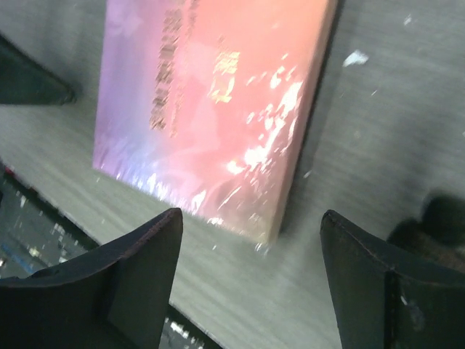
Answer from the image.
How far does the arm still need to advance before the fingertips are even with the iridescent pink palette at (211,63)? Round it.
8 centimetres along the approach axis.
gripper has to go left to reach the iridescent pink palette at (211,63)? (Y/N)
Y
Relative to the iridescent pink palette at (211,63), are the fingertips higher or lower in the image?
The fingertips are lower in the image.
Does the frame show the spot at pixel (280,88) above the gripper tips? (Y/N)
Y.
